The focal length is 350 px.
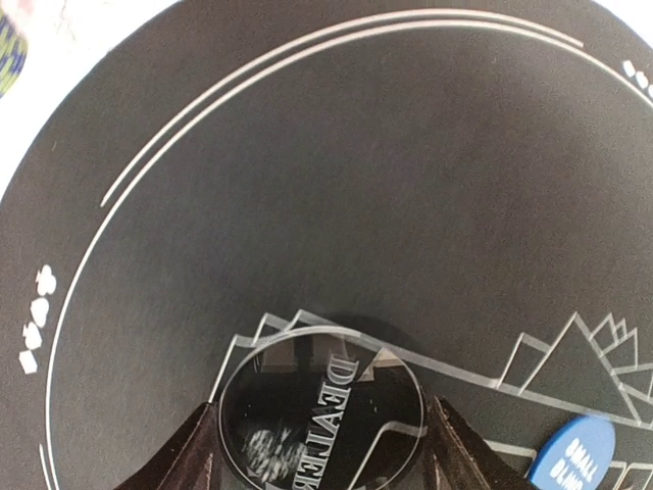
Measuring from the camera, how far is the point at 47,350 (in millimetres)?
94

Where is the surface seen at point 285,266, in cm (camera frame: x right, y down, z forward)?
(-0.9, 0.7, 9.9)

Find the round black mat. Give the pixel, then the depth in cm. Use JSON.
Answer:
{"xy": [306, 184], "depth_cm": 10.1}

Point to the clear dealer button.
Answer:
(306, 393)

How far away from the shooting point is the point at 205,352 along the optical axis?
97 mm

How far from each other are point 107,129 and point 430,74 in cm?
11.0

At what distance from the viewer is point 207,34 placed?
0.340 feet

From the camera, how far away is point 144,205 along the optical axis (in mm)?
99

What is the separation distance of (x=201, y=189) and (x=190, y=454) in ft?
0.237

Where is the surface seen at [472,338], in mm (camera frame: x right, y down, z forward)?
(48, 30, 100)

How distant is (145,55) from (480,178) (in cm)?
12.2

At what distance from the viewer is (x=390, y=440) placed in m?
0.091

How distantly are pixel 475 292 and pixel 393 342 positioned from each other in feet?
0.099

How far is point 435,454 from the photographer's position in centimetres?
8.0

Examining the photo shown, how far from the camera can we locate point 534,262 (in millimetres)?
103

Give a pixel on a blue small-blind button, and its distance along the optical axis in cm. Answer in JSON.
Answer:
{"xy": [571, 459], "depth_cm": 9.5}

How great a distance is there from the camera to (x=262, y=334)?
9.8cm
